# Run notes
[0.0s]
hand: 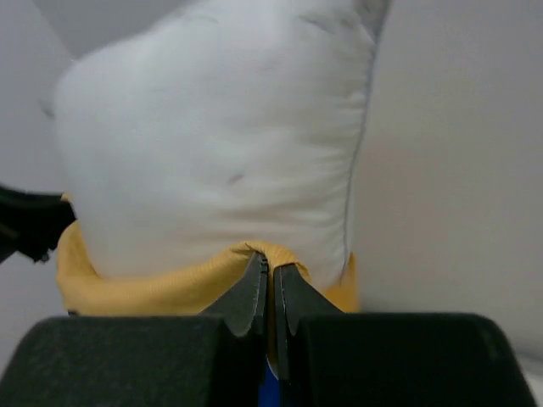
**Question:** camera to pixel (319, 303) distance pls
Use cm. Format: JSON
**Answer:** {"answer_cm": 8.6}

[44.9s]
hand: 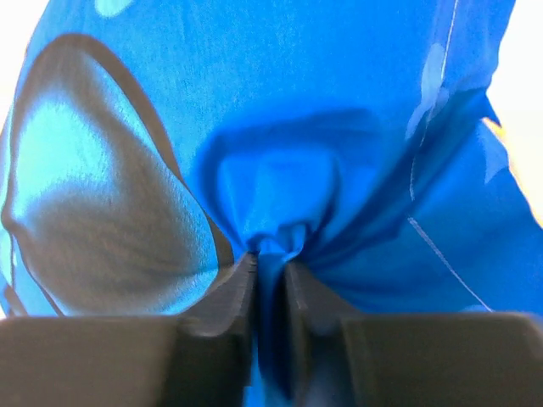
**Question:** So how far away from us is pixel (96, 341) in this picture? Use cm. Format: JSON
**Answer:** {"answer_cm": 3.3}

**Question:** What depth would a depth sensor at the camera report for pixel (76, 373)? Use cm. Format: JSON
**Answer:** {"answer_cm": 3.1}

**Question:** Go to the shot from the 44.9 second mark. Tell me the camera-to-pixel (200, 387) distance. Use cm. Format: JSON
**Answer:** {"answer_cm": 4.7}

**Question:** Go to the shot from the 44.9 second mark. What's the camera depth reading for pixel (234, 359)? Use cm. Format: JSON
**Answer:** {"answer_cm": 5.9}

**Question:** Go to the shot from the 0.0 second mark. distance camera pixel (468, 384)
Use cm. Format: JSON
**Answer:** {"answer_cm": 3.0}

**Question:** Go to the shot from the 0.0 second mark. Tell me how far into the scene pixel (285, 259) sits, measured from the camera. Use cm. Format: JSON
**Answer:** {"answer_cm": 12.8}

